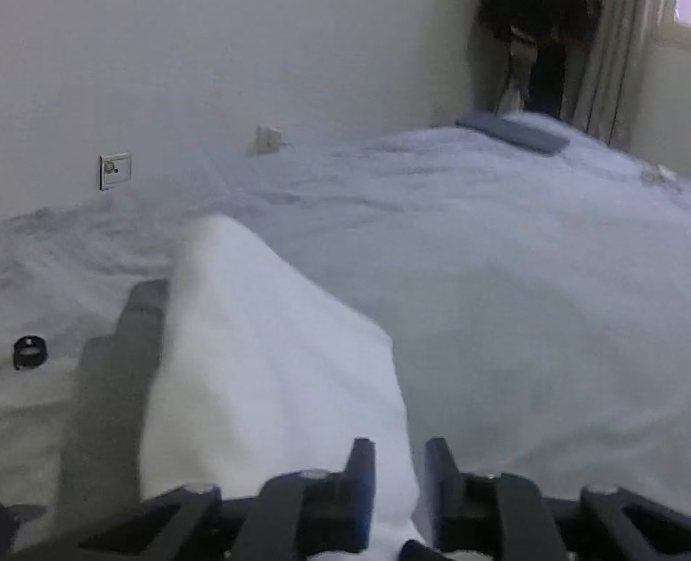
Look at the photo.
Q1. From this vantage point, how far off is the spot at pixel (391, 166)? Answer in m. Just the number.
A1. 0.895

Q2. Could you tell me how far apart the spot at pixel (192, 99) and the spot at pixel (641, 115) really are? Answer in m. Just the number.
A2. 1.905

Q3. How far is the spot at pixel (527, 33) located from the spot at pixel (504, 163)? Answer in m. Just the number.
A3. 1.333

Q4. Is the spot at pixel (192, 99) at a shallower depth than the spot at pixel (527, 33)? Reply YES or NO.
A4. YES

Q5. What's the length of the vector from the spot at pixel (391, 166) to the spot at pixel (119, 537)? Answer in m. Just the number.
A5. 0.857

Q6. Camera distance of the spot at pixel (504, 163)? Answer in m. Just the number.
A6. 1.016

